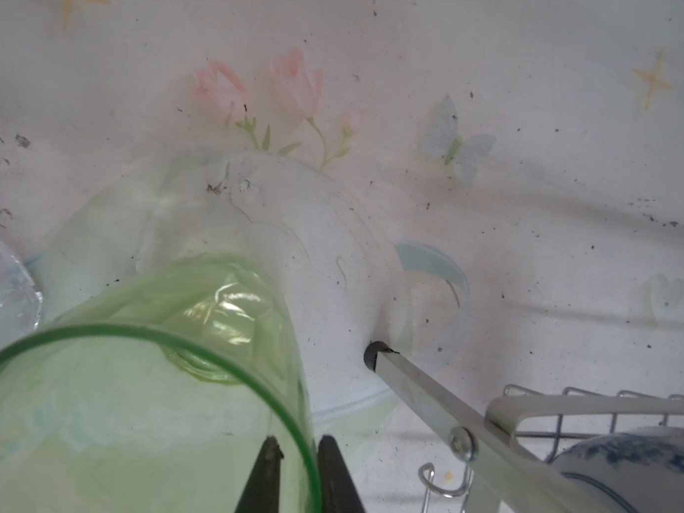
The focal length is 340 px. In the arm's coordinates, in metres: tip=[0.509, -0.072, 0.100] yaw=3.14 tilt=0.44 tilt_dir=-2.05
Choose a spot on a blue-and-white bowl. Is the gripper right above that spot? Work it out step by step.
Blue-and-white bowl: at (628, 470)
Where the gripper would land: (263, 358)
Error right in the picture ≈ 0.120 m
Error up in the picture ≈ -0.020 m
Picture right, in the arm's axes = (cos(yaw), sin(yaw)) = (cos(3.14), sin(3.14)) = (-1.000, 0.002)
Picture up, in the arm's axes = (-sin(yaw), cos(yaw)) = (-0.002, -1.000)
Move = error right * picture right + error up * picture up = 0.120 * (-1.000, 0.002) + (-0.020) * (-0.002, -1.000) = (-0.120, 0.020) m
Goal = tip + move = (0.509, -0.072) + (-0.120, 0.020) = (0.389, -0.052) m
Distance to move = sqrt((-0.120)^2 + 0.020^2) = 0.122 m
Lined up (within 0.02 m)? 0.122 >= 0.02, so no
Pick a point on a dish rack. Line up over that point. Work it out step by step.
Dish rack: at (506, 449)
Where the gripper would land: (263, 358)
Error right in the picture ≈ 0.062 m
Error up in the picture ≈ -0.001 m
Picture right, in the arm's axes = (cos(yaw), sin(yaw)) = (cos(3.14), sin(3.14)) = (-1.000, 0.002)
Picture up, in the arm's axes = (-sin(yaw), cos(yaw)) = (-0.002, -1.000)
Move = error right * picture right + error up * picture up = 0.062 * (-1.000, 0.002) + (-0.001) * (-0.002, -1.000) = (-0.062, 0.001) m
Goal = tip + move = (0.509, -0.072) + (-0.062, 0.001) = (0.447, -0.071) m
Distance to move = sqrt((-0.062)^2 + 0.001^2) = 0.062 m
Already lined up (within 0.02 m)? 0.062 >= 0.02, so no
